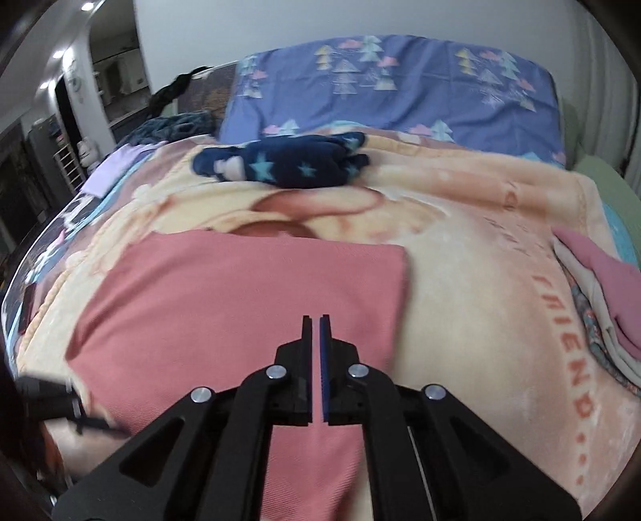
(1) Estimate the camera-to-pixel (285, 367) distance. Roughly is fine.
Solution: 83 mm.
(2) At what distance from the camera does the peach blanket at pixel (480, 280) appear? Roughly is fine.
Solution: 211 mm.
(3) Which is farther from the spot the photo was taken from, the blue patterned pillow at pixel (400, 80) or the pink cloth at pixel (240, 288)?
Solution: The blue patterned pillow.
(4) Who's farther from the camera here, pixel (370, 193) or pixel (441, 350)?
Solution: Pixel (370, 193).
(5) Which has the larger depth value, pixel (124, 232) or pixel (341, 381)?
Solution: Pixel (124, 232).
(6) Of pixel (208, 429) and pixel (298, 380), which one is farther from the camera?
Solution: Pixel (298, 380).
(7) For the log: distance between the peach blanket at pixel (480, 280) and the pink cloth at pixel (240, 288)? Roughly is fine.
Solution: 249 mm.
